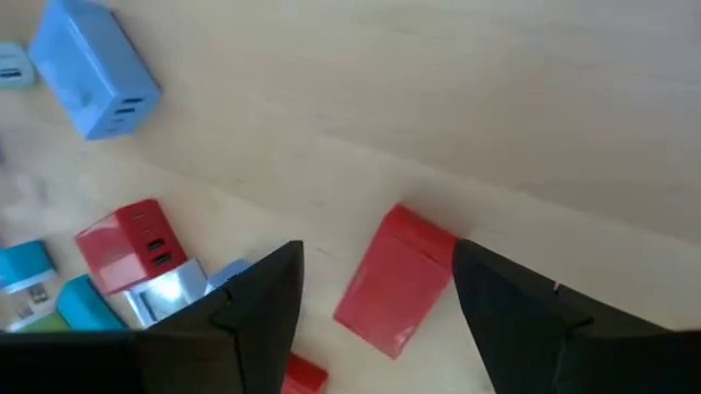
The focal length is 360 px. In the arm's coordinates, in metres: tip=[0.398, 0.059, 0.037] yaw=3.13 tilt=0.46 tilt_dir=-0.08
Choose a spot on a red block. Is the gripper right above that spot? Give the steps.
Red block: pixel (395, 280)
Spot straight below the gripper: (419, 211)
Gap right in the image ≈ -0.005 m
Gap up in the image ≈ -0.028 m
Image right, in the arm's axes = (cos(yaw), sin(yaw)) = (cos(3.13), sin(3.13)) = (-1.000, 0.012)
Image up, in the arm's axes = (-sin(yaw), cos(yaw)) = (-0.012, -1.000)
Move = gap right × image right + gap up × image up = -0.005 × (-1.000, 0.012) + (-0.028) × (-0.012, -1.000) = (0.005, 0.028) m
Target = tip + move = (0.398, 0.059) + (0.005, 0.028) = (0.403, 0.087) m
Length of the move = √(0.005² + 0.028²) = 0.028 m
Lined up (within 0.02 m)? 0.028 ≥ 0.02, so no
